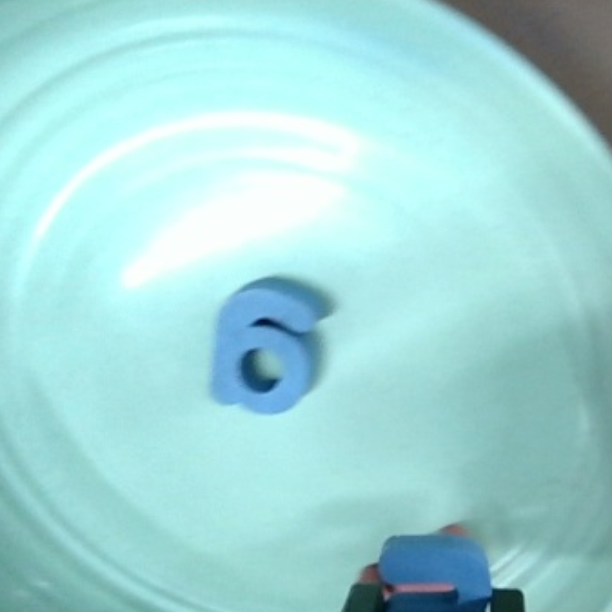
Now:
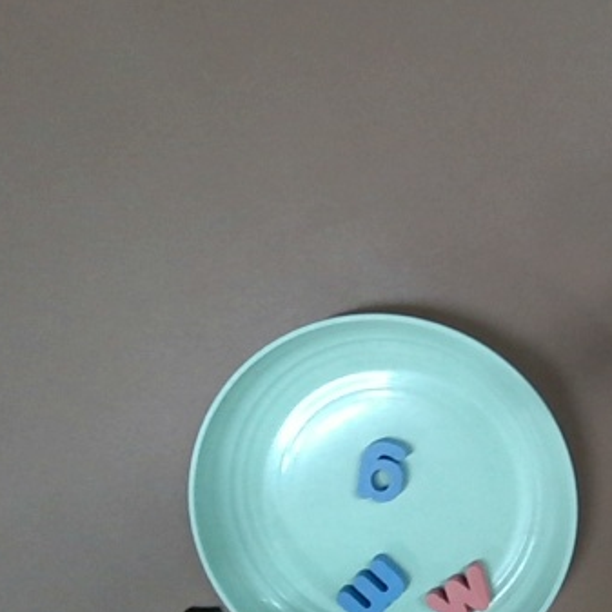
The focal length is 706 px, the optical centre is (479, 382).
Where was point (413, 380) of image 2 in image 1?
[334, 148]
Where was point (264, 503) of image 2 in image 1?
[23, 399]
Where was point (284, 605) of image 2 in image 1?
[85, 584]
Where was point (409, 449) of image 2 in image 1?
[324, 306]
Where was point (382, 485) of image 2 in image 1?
[266, 378]
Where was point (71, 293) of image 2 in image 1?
out of view
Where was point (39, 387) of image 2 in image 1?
out of view
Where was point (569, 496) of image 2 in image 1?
out of view
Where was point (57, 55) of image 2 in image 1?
out of view
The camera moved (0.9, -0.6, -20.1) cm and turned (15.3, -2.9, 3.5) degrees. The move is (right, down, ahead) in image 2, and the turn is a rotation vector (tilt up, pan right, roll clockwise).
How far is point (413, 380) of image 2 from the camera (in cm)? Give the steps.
In image 1: (334, 148)
Lens distortion: small
Without the rotation = (334, 148) rotated by (-15.3, 2.9, -3.5) degrees = (369, 353)
Disparity in x = 369 - 413 = -44 px
Pixels from centre = 369 - 479 = -110 px
Depth = (focal length × move right - pixels from centre × move ahead) / disparity = (706 × 0.9 - (-110) × (-20.1)) / (-44) = (635.4 - 2211) / (-44) = -1575.6 / (-44) = 35.8 cm
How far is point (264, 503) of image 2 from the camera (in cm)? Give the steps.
In image 1: (23, 399)
Lens distortion: small
Without the rotation = (23, 399) rotated by (-15.3, 2.9, -3.5) degrees = (60, 618)
Disparity in x = 60 - 264 = -204 px
Pixels from centre = 60 - 479 = -419 px
Depth = (focal length × move right - pixels from centre × move ahead) / disparity = (706 × 0.9 - (-419) × (-20.1)) / (-204) = (635.4 - 8421.9) / (-204) = -7786.5 / (-204) = 38.2 cm
